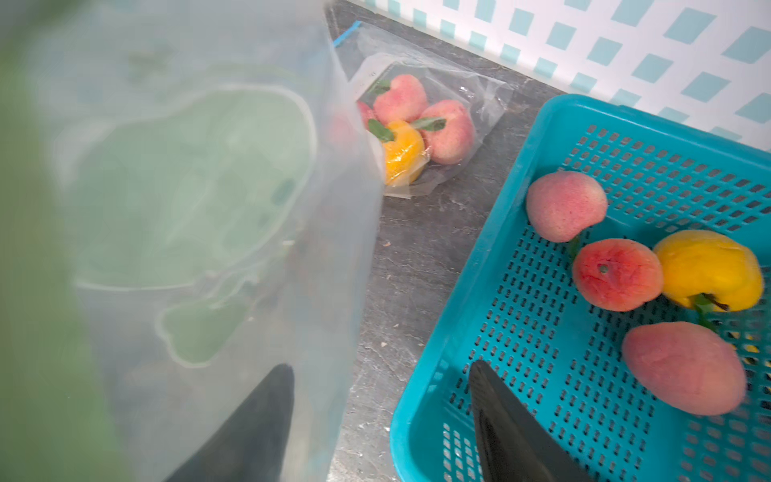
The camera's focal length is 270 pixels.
Operator: Which border of the frame, left or right, lies nearest the peaches?
Robot: Right
Operator: If someone blew on the peaches from the side facing away from the middle of the photo, which way would it drift in the image, left or right?
Robot: Left
